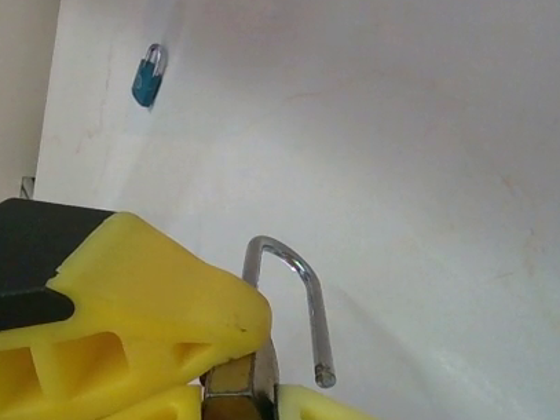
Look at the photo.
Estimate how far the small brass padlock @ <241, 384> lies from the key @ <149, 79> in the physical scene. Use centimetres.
31.8 centimetres
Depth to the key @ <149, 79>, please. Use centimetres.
36.8 centimetres
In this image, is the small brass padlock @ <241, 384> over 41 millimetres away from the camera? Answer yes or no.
yes
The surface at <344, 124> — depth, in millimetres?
228 millimetres
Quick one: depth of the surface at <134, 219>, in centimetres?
10.7 centimetres
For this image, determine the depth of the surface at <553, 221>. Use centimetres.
15.9 centimetres
